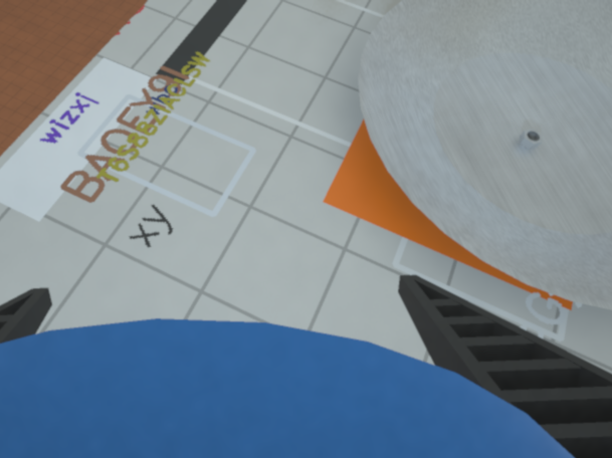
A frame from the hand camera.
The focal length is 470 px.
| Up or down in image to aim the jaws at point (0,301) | down |
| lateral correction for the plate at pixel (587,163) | right: 7.6 inches |
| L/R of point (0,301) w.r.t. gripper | left |
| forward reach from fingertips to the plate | 6.4 inches |
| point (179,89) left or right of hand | left |
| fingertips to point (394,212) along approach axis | 5.3 inches |
